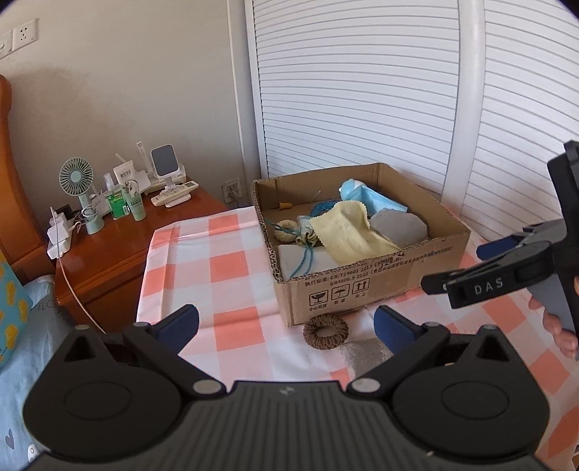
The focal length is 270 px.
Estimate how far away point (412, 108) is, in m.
0.491
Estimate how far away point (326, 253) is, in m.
0.346
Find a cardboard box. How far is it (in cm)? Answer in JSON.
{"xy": [350, 287], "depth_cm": 27.6}
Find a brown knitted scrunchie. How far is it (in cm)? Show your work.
Pixel: (320, 321)
Edge pixels: (303, 331), (348, 331)
Size in the image = 348 - 303 = 45 px
True size ≈ 4.8 cm
Depth = focal length × true size / size in the image = 270 × 4.8 / 45 = 28.8 cm
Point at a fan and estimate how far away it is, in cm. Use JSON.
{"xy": [77, 175], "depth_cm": 52.9}
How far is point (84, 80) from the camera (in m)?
0.535
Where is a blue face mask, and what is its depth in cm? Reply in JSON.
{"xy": [358, 190], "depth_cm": 40.6}
